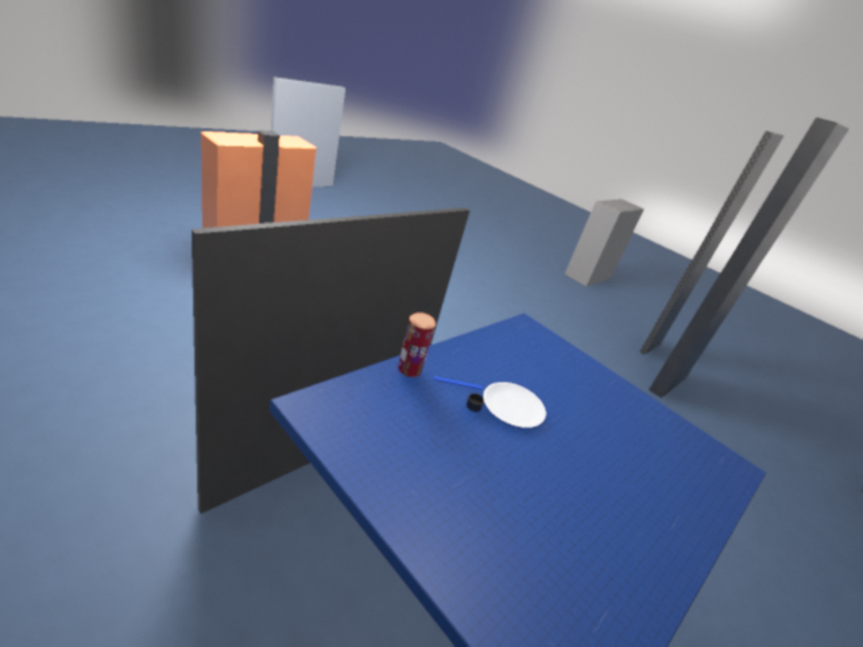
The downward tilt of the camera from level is 31 degrees.
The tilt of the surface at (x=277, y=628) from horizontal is 0 degrees.
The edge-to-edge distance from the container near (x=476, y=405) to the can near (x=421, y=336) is 4.5 inches.
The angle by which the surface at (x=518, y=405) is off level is 0 degrees.
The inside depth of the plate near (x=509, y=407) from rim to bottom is 0.3 inches.
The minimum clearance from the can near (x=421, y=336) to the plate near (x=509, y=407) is 5.5 inches.
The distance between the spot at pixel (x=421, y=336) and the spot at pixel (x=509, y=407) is 9.6 inches.
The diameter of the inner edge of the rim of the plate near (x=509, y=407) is 5.0 inches.
